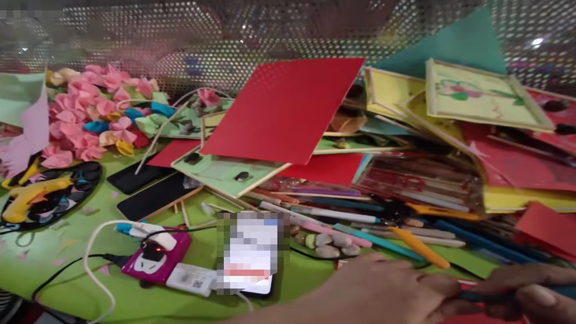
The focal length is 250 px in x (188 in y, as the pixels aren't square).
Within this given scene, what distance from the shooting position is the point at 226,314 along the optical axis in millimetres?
249

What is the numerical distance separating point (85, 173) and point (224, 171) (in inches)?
12.27

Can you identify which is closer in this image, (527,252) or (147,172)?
(527,252)

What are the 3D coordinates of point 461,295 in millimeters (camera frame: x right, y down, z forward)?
(138, 143, 208)

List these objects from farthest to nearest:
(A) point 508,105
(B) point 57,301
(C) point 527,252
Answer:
(A) point 508,105
(C) point 527,252
(B) point 57,301

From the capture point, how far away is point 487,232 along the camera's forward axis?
38.6cm

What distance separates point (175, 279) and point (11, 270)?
0.26m

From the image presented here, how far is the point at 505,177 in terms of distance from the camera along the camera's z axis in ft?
1.19

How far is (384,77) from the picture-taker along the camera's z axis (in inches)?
18.67

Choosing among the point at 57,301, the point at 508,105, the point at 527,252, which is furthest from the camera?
the point at 508,105

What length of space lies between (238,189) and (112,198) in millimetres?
253

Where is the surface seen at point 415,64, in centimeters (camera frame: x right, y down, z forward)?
(20.4, -20.6, 54.1)

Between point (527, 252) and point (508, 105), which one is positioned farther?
point (508, 105)

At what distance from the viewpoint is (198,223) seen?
0.36 metres

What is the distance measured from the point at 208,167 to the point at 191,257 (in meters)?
0.20

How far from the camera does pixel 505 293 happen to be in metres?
0.20

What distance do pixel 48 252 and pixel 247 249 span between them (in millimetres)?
307

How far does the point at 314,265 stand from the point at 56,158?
0.57 meters

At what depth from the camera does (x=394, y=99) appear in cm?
42.6

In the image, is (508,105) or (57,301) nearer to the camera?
(57,301)

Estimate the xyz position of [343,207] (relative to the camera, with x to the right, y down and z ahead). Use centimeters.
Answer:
(8.3, 9.2, 39.2)

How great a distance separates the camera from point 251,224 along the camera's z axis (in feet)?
1.16

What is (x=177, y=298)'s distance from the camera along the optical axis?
0.25 m
